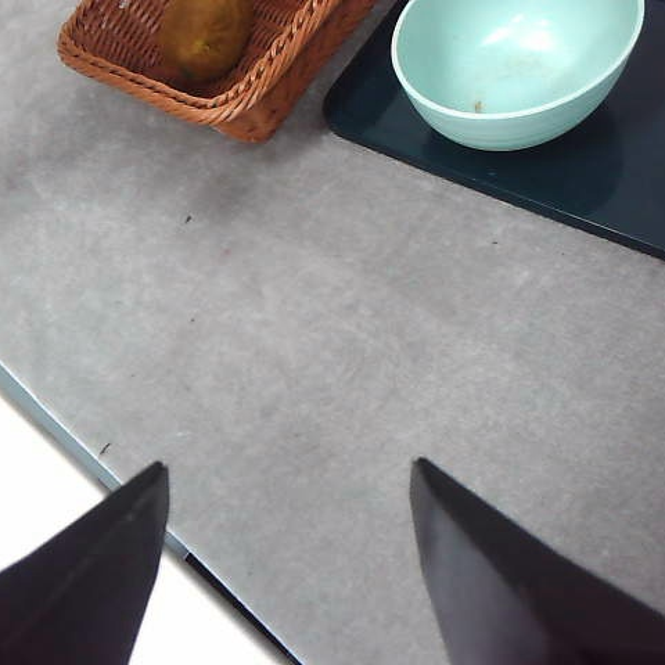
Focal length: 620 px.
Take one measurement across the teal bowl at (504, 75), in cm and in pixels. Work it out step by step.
True size ≈ 10.3 cm
Edges: (398, 75), (618, 75)
Apparent size = 618 - 398 = 220 px
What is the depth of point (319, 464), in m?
0.32
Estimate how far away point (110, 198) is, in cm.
45.2
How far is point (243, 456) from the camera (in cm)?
33.4
